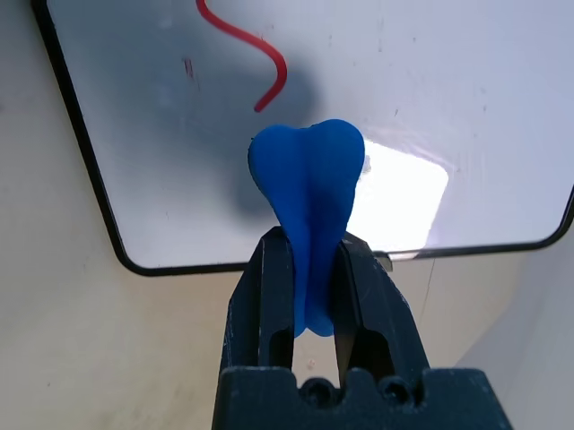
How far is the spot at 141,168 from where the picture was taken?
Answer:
around 14.5 cm
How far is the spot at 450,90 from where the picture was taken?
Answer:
around 13.7 cm
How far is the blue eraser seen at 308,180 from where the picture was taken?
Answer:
around 10.4 cm
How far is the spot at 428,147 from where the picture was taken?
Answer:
around 14.6 cm
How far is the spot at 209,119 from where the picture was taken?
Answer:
around 13.8 cm
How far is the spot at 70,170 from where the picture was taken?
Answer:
around 14.1 cm
